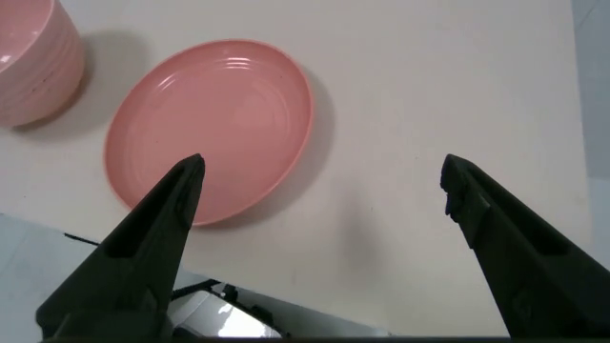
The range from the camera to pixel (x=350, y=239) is 7.9in.
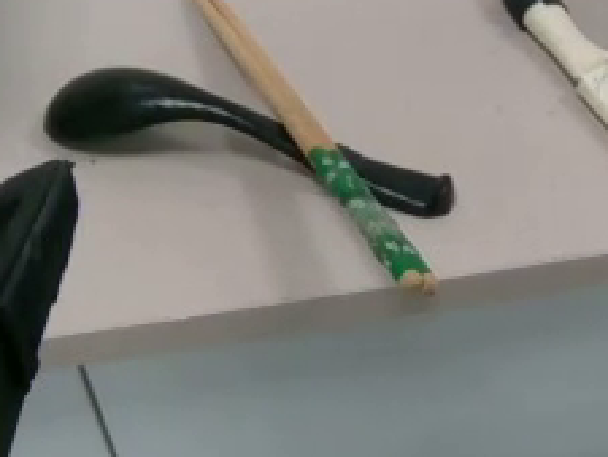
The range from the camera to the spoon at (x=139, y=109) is 13.2in.
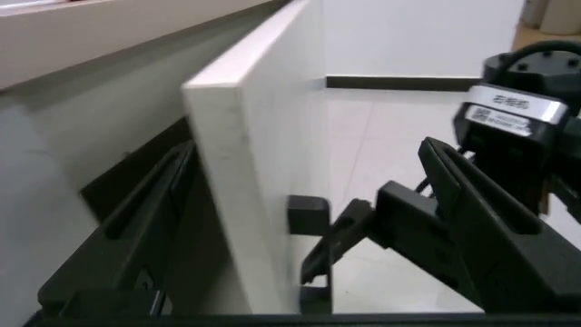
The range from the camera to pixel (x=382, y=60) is 63.2in.
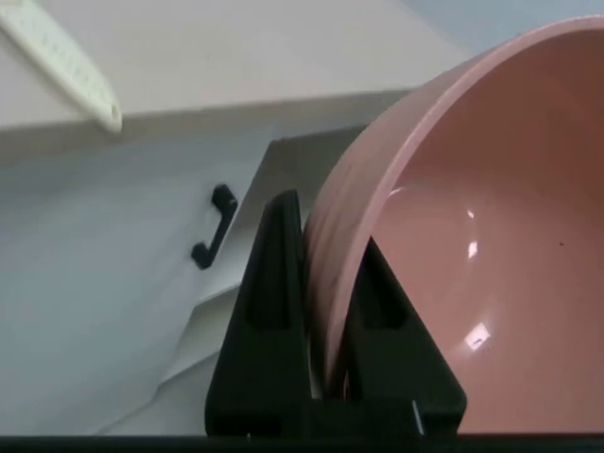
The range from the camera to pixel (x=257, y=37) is 15.3in.
